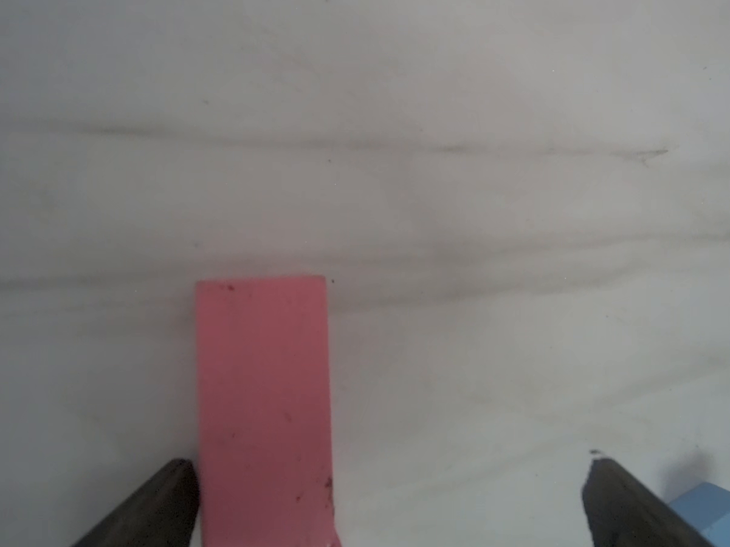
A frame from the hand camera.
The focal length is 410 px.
In OpenGL-style texture coordinates with v = 0 at the bottom of the image, which has the smaller v, the pale pink block at pixel (262,329) or the blue cube at pixel (712,509)?
The blue cube
Say the blue cube at pixel (712,509) is blown rightward. Does it drift toward the middle or the edge of the image?
The edge
In a re-render with exponential distance fog, which would show weaker contrast, the blue cube at pixel (712,509) or the pale pink block at pixel (262,329)?
The blue cube
Hit the blue cube at pixel (712,509) from its left side, as seen in the image: would it move toward the picture's middle?
No
